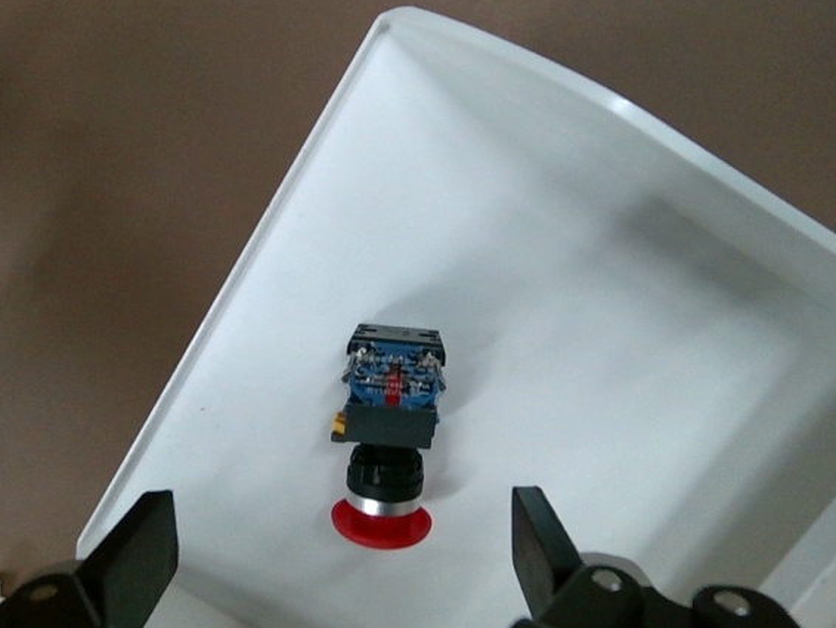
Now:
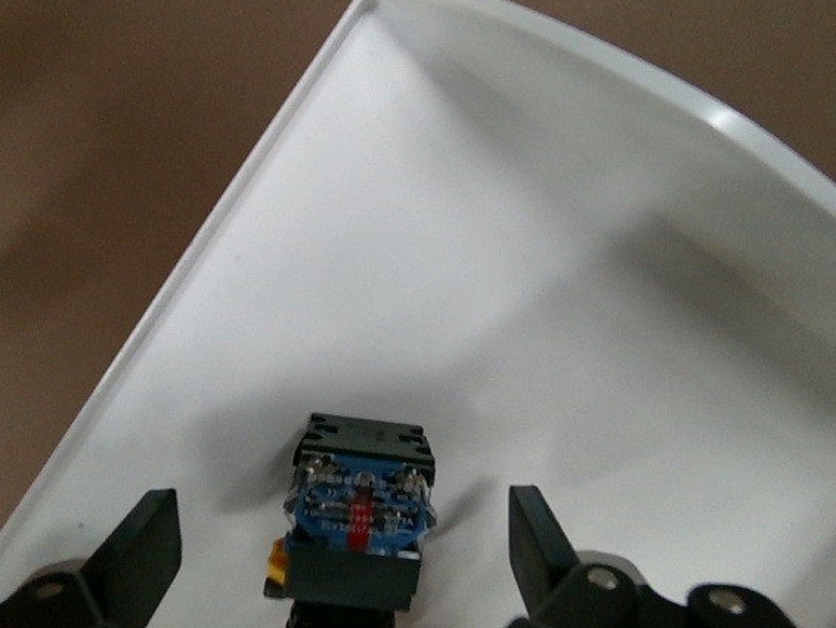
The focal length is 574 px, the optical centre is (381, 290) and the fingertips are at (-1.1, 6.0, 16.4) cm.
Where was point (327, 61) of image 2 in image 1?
[357, 71]
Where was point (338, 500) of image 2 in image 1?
[378, 373]
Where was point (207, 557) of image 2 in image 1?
[292, 418]
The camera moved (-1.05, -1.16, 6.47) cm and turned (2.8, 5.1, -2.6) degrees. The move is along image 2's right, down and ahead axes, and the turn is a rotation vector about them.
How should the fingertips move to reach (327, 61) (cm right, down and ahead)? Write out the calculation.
In image 1: (357, 71)
Lens distortion: small
With the camera's turn undone = (357, 71) rotated by (-2.8, -5.1, 2.6) degrees = (316, 99)
Disparity in y = 99 − 61 = 38 px
Pixels from centre = 99 − 290 = -191 px
Depth = (focal length × move down − pixels from centre × move ahead) / disparity = (574 × (-1.16) − (-191) × 6.47) / 38 = (-665.84 − (-1235.77)) / 38 = 569.93 / 38 = 15.0 cm
Right of the camera = (x − centre x) × depth / focal length = (327 − 381) × 15.0 / 574 = -1.4 cm
Down from the camera = (y − centre y) × depth / focal length = (61 − 290) × 15.0 / 574 = -6.0 cm
Offset = (right, down, depth) − fingertips = (-1.4, -6.0, 15.0) − (-1.1, 6.0, 16.4) = (-0.3, -12.0, -1.4) cm
If I closed now, would that point be between the fingertips? no
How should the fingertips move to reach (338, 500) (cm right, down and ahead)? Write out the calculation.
In image 1: (378, 373)
Lens distortion: small
With the camera's turn undone = (378, 373) rotated by (-2.8, -5.1, 2.6) degrees = (322, 401)
Disparity in y = 401 − 500 = -99 px
Pixels from centre = 401 − 290 = 111 px
Depth = (focal length × move down − pixels from centre × move ahead) / disparity = (574 × (-1.16) − 111 × 6.47) / (-99) = (-665.84 − 718.17) / (-99) = -1384.01 / (-99) = 14.0 cm
Right of the camera = (x − centre x) × depth / focal length = (338 − 381) × 14.0 / 574 = -1.0 cm
Down from the camera = (y − centre y) × depth / focal length = (500 − 290) × 14.0 / 574 = 5.1 cm
Offset = (right, down, depth) − fingertips = (-1.0, 5.1, 14.0) − (-1.1, 6.0, 16.4) = (0.1, -0.9, -2.4) cm
If I closed now, would that point be between the fingertips? maybe
